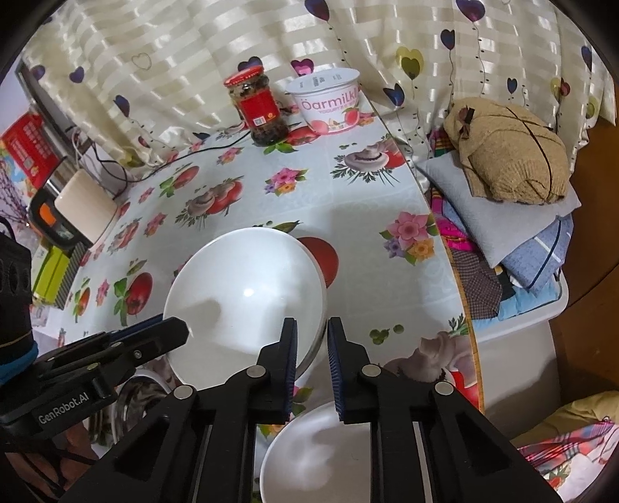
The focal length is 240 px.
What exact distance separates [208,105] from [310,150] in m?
0.294

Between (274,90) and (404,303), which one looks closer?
(404,303)

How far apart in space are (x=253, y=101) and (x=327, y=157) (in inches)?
5.75

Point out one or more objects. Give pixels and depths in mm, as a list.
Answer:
- white bowl (248, 302): 168 mm

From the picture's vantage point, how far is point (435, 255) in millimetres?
178

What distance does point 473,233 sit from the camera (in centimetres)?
37.5

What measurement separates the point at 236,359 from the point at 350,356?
97 mm

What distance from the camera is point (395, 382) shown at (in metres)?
0.069

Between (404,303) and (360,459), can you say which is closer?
(360,459)

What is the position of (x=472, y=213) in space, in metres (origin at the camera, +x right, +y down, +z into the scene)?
(0.310, -0.095, 0.367)

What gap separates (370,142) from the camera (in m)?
0.289

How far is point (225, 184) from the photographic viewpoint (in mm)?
334

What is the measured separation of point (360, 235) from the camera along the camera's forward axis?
0.215 meters

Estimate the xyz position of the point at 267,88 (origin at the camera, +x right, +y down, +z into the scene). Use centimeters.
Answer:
(-6.2, -26.2, 28.3)

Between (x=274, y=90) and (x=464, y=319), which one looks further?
(x=274, y=90)

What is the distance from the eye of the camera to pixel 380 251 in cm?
20.1

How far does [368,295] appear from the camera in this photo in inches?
7.25

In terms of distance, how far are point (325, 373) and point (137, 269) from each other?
32.1 centimetres
